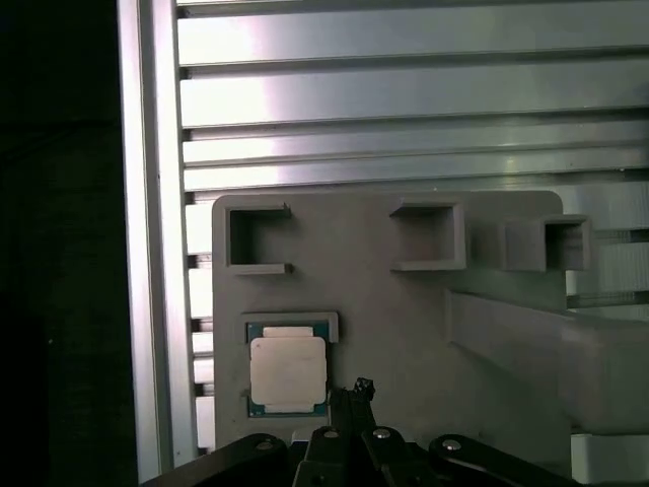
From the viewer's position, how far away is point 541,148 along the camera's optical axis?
257 millimetres

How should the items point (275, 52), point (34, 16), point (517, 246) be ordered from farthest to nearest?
point (34, 16) > point (275, 52) > point (517, 246)

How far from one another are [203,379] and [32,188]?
1.117m

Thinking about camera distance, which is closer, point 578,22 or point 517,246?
point 517,246

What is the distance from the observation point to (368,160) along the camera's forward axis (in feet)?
0.834

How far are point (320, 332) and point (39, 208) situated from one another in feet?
3.773

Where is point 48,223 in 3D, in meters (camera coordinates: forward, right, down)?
(1.074, -0.743, -0.068)

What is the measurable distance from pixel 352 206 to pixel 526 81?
0.140m

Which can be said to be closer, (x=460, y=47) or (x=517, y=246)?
(x=517, y=246)

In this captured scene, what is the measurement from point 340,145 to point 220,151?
76mm

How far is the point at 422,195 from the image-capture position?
249 millimetres

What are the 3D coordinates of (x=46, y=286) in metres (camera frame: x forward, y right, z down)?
(1.071, -0.746, 0.101)

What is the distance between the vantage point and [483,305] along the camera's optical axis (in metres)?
0.196

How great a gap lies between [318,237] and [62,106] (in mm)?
1148

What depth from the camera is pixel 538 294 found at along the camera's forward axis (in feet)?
0.815

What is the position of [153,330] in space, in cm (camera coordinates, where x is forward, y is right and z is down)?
(25.0, -10.6, 5.1)

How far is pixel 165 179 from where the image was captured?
251 mm

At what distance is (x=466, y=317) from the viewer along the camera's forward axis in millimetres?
217

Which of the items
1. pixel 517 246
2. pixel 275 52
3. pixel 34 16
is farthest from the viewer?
pixel 34 16

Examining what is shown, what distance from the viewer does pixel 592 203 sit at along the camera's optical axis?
0.256m

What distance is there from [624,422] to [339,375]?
0.158 meters

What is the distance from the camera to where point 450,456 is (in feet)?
0.337

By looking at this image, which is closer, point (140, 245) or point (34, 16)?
point (140, 245)
